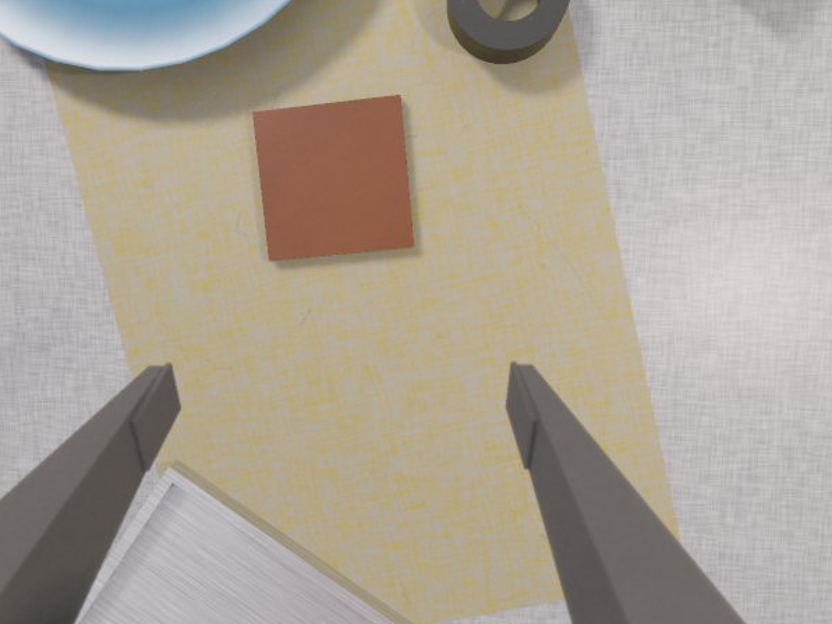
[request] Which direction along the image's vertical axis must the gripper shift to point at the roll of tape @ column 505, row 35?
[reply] Shift up.
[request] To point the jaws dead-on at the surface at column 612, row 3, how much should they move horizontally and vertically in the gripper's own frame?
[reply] 122 millimeters to the right and 78 millimeters up should do it.
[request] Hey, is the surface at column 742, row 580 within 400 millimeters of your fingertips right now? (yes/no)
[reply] Yes.
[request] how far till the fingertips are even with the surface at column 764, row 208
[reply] It's 168 millimeters.
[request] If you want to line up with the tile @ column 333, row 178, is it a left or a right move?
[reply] Confirmed: left.
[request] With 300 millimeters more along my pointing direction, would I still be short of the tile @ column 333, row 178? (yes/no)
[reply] No.
